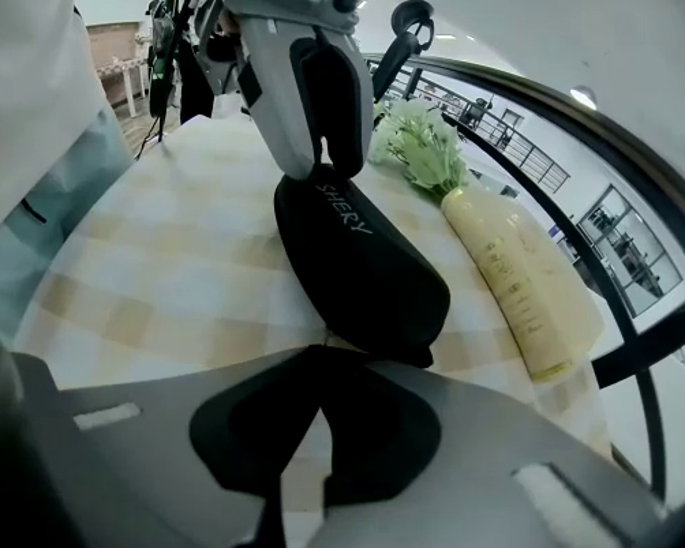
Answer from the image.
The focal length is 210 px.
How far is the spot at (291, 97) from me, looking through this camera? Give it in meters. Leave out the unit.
0.08
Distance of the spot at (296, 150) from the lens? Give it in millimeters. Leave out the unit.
94
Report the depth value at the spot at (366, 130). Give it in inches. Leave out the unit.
5
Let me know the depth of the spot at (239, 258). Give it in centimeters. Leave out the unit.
14
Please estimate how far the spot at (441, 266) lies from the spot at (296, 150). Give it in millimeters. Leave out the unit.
164
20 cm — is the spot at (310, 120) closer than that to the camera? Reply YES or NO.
YES
